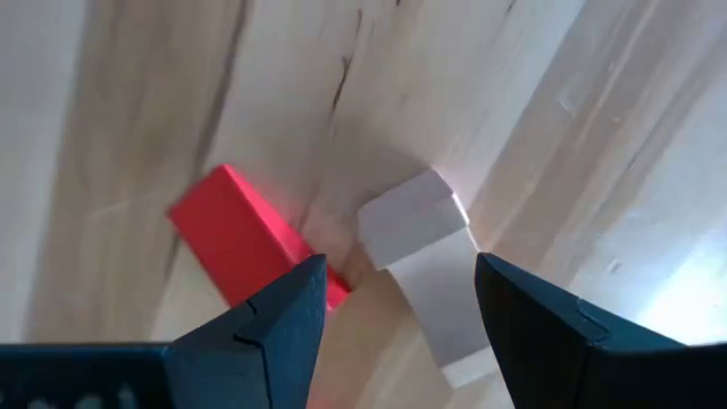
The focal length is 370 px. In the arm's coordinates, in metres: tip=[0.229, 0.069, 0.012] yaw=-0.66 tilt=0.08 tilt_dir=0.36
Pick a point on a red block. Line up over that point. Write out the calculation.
Red block: at (248, 248)
Going straight down, the gripper lands at: (405, 263)
Offset right in the image ≈ -0.049 m
Offset up in the image ≈ 0.001 m
Image right, in the arm's axes = (cos(yaw), sin(yaw)) = (cos(-0.66), sin(-0.66)) = (0.790, -0.613)
Image up, in the arm's axes = (-sin(yaw), cos(yaw)) = (0.613, 0.790)
Move = offset right · image right + offset up · image up = -0.049 · (0.790, -0.613) + 0.001 · (0.613, 0.790) = (-0.038, 0.031) m
New position = tip + move = (0.229, 0.069) + (-0.038, 0.031) = (0.191, 0.100) m
Length of the move = √((-0.038)² + 0.031²) = 0.049 m
Already lined up (within 0.02 m)? 0.049 ≥ 0.02, so no
